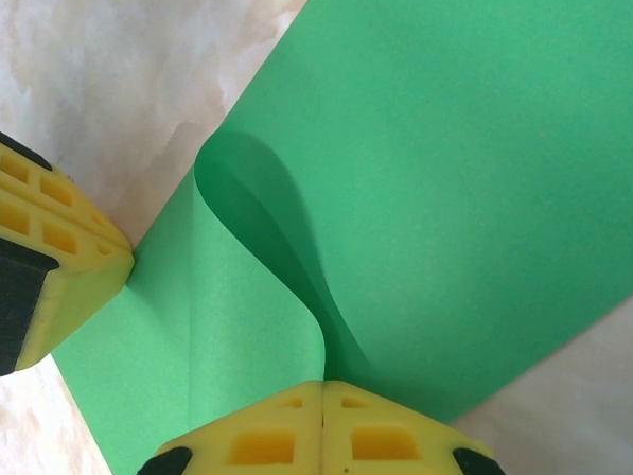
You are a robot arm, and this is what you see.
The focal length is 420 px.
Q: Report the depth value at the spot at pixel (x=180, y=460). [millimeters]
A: 60 millimeters.
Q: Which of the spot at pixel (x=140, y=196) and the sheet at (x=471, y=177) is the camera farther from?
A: The spot at pixel (x=140, y=196).
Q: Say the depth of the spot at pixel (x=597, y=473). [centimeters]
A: 7.5 centimeters.
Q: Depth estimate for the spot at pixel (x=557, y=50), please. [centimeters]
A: 7.7 centimeters.
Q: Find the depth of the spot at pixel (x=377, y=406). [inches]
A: 3.0 inches.
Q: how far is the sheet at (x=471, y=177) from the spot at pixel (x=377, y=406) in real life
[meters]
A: 0.049 meters.
